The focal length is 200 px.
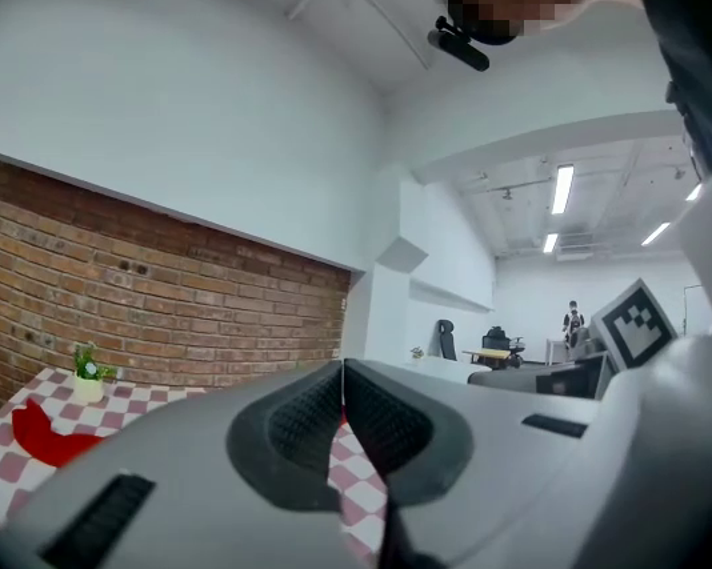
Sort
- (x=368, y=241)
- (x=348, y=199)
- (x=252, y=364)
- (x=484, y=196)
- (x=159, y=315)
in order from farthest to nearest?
(x=484, y=196)
(x=368, y=241)
(x=348, y=199)
(x=252, y=364)
(x=159, y=315)

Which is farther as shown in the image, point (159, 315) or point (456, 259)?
point (456, 259)

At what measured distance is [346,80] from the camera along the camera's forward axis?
1055 millimetres

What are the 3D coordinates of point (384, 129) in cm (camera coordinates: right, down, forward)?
(25.8, -126.3, 139.1)

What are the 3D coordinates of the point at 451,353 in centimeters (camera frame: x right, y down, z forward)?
(114.2, 84.2, 230.1)

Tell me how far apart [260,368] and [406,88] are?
2321 millimetres

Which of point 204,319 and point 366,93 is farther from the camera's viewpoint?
point 366,93

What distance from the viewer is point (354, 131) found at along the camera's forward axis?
1124mm

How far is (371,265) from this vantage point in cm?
119.1

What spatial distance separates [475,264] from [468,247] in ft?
1.552

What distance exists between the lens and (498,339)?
3378 millimetres

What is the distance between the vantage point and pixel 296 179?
2.759 ft

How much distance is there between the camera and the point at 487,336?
139.52 inches

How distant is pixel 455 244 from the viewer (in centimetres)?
247.2

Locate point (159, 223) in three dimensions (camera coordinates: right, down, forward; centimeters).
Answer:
(-74.0, -21.6, 54.4)

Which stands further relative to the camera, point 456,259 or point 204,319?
point 456,259

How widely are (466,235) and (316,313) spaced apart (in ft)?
9.162

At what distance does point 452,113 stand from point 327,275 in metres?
1.341

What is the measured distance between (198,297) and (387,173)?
1.256 m

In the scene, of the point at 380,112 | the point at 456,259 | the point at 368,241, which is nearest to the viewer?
the point at 368,241

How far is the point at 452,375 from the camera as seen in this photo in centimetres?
146.6

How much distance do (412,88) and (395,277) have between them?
1613 mm

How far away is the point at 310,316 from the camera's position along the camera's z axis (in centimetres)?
108.1
